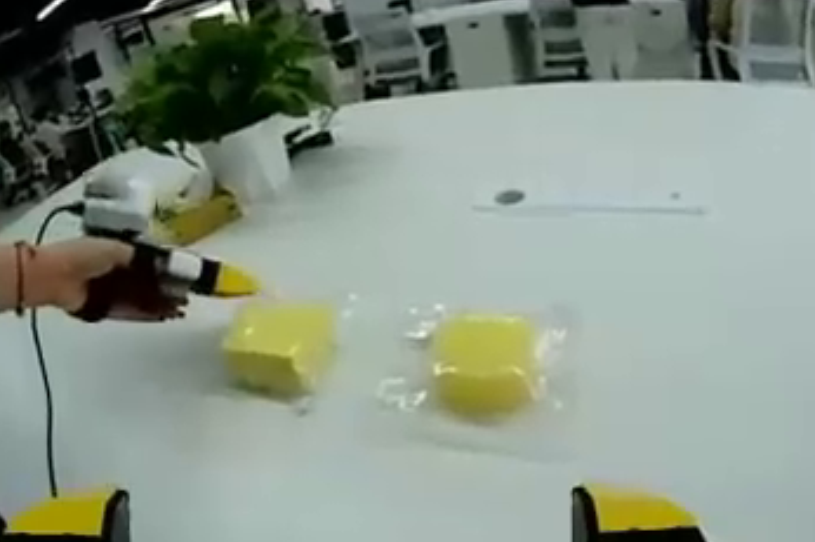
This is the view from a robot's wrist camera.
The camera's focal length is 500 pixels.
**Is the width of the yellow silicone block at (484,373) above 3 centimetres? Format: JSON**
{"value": true}

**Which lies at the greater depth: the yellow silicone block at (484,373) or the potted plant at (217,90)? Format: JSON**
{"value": "potted plant"}

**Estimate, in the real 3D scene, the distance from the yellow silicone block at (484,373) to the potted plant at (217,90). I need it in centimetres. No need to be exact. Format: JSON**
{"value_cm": 54}

